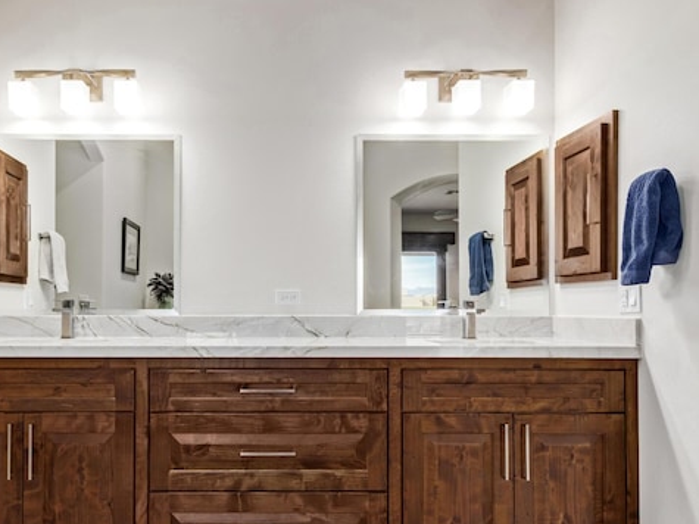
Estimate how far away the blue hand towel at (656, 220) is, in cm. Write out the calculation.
Opposite edges: (652, 169), (646, 283)
Actual size: about 34.4 cm
Size in the image = sqrt((652 - 646)^2 + (283 - 169)^2) = 114 px
Focal length: about 580 px
Distance from the camera = focal length * actual size / size in the image = 580 * 34.4 / 114 = 175.0 cm
